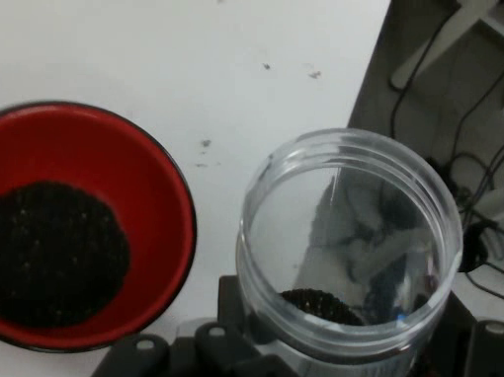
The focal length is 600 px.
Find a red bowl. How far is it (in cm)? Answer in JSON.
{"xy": [78, 145], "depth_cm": 39.3}
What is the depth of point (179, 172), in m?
0.386
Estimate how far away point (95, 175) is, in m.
0.410
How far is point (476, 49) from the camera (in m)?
1.431
